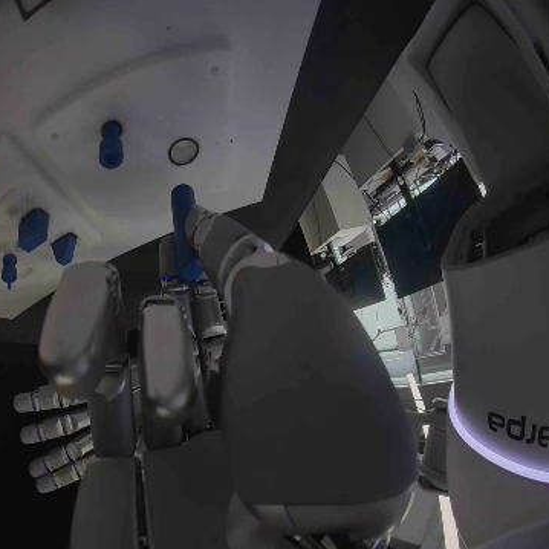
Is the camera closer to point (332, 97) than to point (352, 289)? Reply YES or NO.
YES
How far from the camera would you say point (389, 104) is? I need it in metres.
0.737 meters
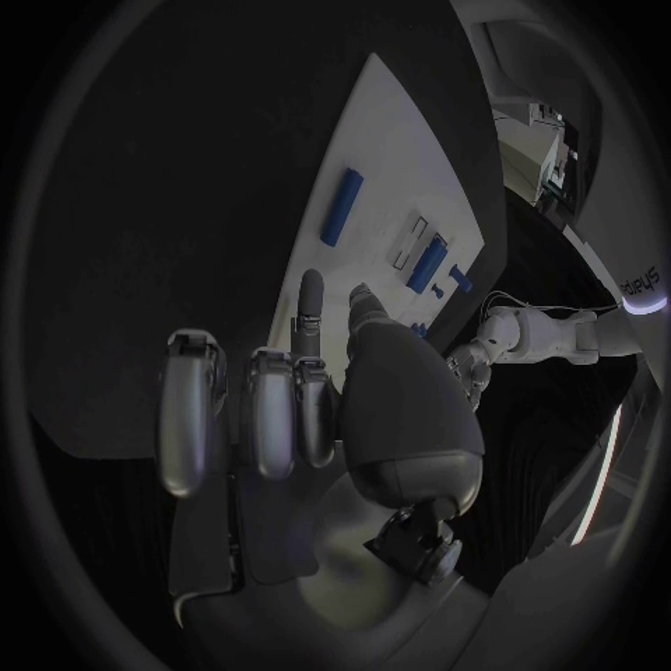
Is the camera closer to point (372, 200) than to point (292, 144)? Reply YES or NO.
NO
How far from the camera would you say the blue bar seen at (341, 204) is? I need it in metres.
0.132 meters
